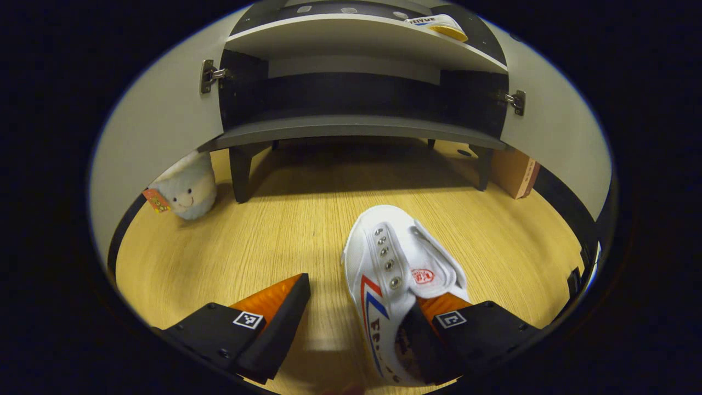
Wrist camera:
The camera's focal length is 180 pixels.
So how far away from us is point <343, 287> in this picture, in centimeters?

15.2 cm

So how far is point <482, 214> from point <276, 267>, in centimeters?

32.2 cm

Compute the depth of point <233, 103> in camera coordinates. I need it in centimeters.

17.5 cm

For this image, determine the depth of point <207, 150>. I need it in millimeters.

150 mm

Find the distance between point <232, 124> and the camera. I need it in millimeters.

192 mm

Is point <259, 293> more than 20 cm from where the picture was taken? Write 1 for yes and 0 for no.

0

